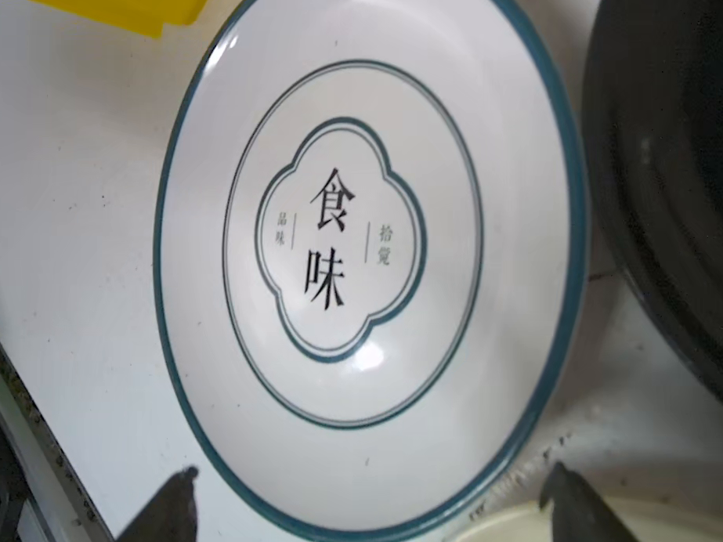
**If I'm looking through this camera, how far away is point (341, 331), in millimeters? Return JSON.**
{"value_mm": 186}

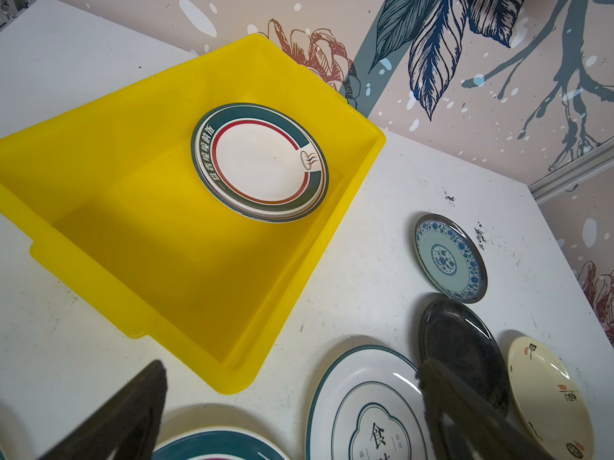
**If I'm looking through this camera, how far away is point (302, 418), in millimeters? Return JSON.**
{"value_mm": 266}

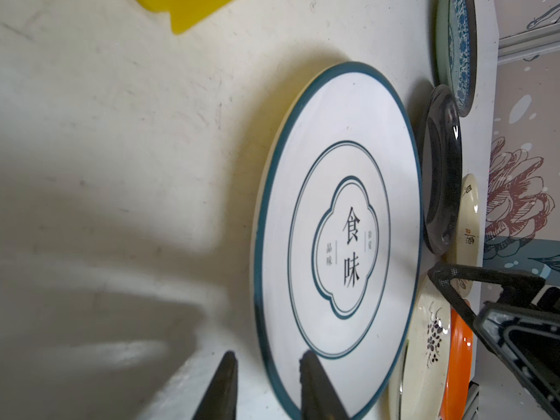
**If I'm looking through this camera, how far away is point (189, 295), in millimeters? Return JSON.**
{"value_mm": 98}

